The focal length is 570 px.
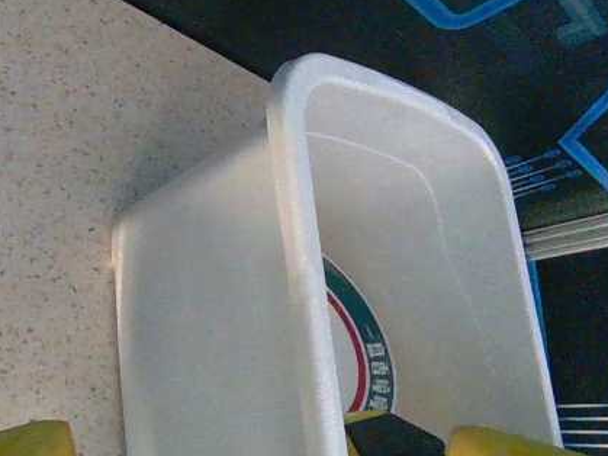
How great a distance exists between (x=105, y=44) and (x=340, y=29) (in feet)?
0.621

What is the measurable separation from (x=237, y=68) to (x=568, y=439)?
0.732m

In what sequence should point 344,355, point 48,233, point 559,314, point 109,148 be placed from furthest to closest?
point 559,314 → point 344,355 → point 109,148 → point 48,233

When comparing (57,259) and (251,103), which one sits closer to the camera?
(57,259)

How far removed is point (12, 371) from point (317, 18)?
1.110ft

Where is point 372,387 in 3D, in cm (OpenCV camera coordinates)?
(4.9, 11.6, 41.6)

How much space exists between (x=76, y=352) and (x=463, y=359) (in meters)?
0.258

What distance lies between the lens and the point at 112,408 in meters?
0.330

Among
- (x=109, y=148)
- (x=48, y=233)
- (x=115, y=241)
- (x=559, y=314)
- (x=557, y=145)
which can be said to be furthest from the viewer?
(x=559, y=314)

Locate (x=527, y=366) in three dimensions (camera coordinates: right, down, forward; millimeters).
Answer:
(143, 90, 375)

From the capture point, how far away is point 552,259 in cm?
94.1

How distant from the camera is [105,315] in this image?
34.0 cm

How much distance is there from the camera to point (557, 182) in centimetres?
76.9

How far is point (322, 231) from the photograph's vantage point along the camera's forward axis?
0.471m

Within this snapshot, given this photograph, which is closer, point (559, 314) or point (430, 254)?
point (430, 254)

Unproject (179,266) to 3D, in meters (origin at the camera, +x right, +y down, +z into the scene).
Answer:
(-0.067, 0.020, 0.296)

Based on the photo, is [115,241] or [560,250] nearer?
[115,241]

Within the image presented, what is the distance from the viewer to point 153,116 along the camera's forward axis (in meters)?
0.407

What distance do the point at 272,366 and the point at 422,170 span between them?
0.723 feet

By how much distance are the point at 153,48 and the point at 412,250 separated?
0.812ft

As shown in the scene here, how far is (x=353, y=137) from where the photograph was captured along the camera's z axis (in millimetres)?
345

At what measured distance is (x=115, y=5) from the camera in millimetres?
405

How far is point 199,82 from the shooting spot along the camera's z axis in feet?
1.485
